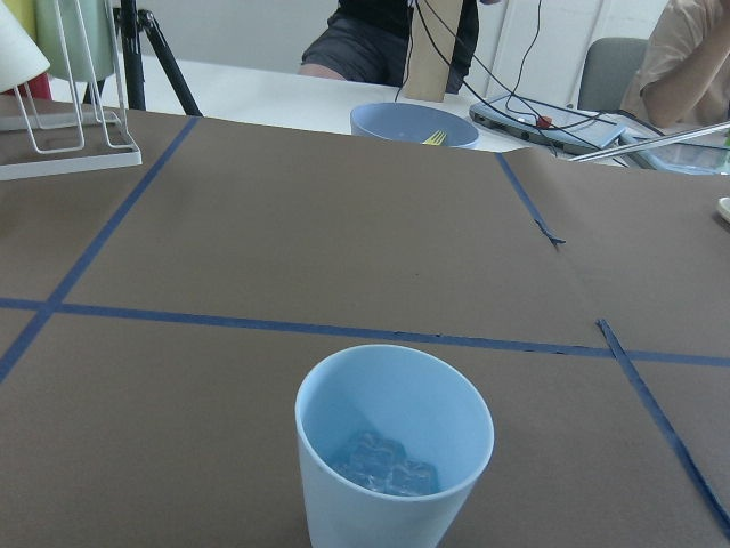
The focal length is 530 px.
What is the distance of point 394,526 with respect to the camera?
0.181m

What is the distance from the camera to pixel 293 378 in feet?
1.075

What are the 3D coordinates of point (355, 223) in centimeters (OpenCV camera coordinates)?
(-1.0, -5.1, 50.3)

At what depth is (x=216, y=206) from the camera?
49.6cm

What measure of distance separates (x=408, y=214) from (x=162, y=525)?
366 mm

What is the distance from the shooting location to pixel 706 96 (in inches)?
52.61

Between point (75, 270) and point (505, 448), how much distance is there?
1.058ft

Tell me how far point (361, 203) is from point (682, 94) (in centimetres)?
114.4

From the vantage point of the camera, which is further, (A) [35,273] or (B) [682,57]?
(B) [682,57]

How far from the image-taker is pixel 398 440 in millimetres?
256

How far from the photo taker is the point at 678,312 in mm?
445

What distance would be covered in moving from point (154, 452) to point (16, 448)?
6.7cm

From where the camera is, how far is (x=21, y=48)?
1.444 feet

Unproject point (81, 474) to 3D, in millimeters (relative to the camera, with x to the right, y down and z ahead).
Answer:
(-138, 96, 258)

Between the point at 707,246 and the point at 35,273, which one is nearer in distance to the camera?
the point at 35,273

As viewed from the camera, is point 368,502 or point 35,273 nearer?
point 368,502

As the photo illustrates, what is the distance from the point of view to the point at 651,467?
30.4cm

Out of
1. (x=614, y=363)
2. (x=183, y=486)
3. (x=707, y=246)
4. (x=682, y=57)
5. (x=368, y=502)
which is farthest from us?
(x=682, y=57)

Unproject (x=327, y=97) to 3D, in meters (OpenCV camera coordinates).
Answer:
(-0.083, -0.396, 1.171)

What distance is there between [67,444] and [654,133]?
1327mm

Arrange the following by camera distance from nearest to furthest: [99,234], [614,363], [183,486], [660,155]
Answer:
[183,486] < [614,363] < [99,234] < [660,155]

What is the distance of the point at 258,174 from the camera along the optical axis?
0.564 meters

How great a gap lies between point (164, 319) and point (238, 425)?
0.106 metres
